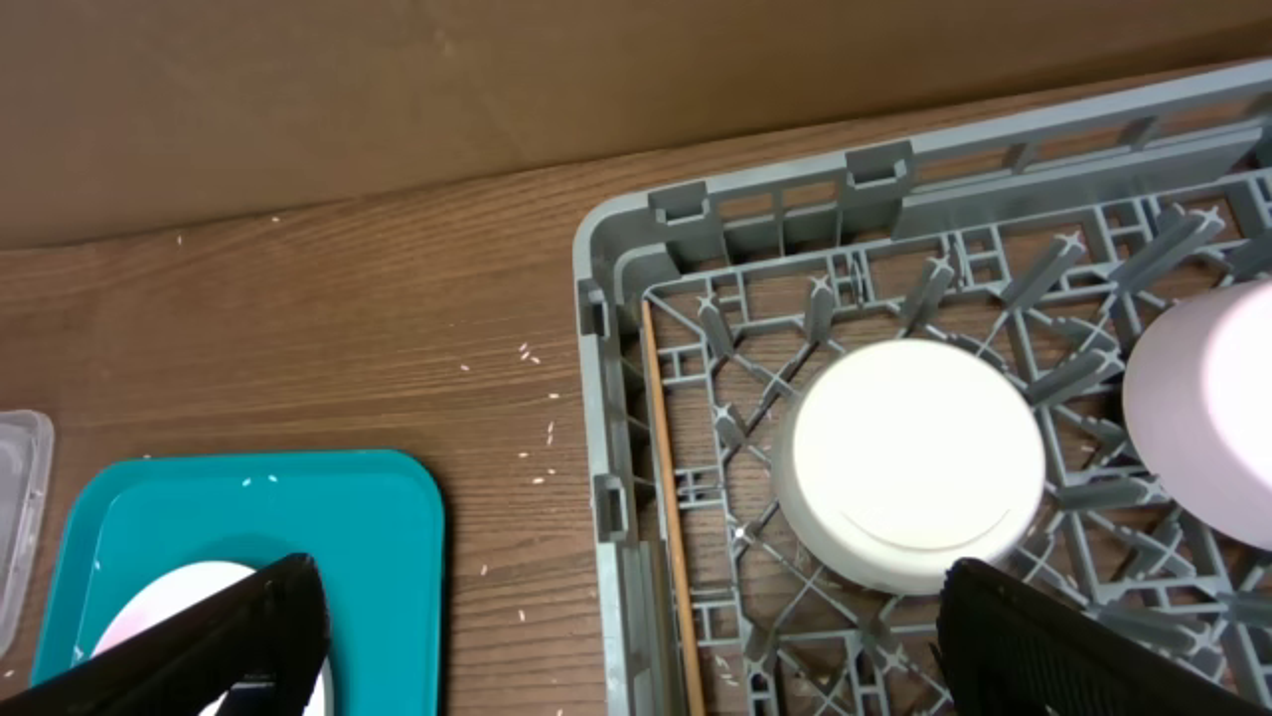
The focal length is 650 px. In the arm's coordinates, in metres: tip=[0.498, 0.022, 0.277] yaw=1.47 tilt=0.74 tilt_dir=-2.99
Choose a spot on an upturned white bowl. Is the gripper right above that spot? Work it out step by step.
Upturned white bowl: pixel (915, 462)
Where the gripper would land: (745, 555)
Error right in the picture: about 0.077 m
Error up in the picture: about 0.038 m
Picture right, in the arm's axes = (cos(yaw), sin(yaw)) = (cos(1.47), sin(1.47)) = (0.101, 0.995)
Picture up, in the arm's axes = (-sin(yaw), cos(yaw)) = (-0.995, 0.101)
Move = error right * picture right + error up * picture up = 0.077 * (0.101, 0.995) + 0.038 * (-0.995, 0.101) = (-0.030, 0.080) m
Goal = tip + move = (0.498, 0.022) + (-0.030, 0.080) = (0.468, 0.102) m
Distance to move = sqrt((-0.030)^2 + 0.080^2) = 0.085 m
Lined up (within 0.02 m)? 0.085 >= 0.02, so no
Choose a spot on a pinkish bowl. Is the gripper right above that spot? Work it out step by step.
Pinkish bowl: pixel (1203, 398)
Where the gripper would land: (745, 555)
Error right in the picture: about 0.185 m
Error up in the picture: about 0.061 m
Picture right, in the arm's axes = (cos(yaw), sin(yaw)) = (cos(1.47), sin(1.47)) = (0.101, 0.995)
Picture up, in the arm's axes = (-sin(yaw), cos(yaw)) = (-0.995, 0.101)
Move = error right * picture right + error up * picture up = 0.185 * (0.101, 0.995) + 0.061 * (-0.995, 0.101) = (-0.042, 0.190) m
Goal = tip + move = (0.498, 0.022) + (-0.042, 0.190) = (0.456, 0.212) m
Distance to move = sqrt((-0.042)^2 + 0.190^2) = 0.195 m
Lined up (within 0.02 m)? 0.195 >= 0.02, so no
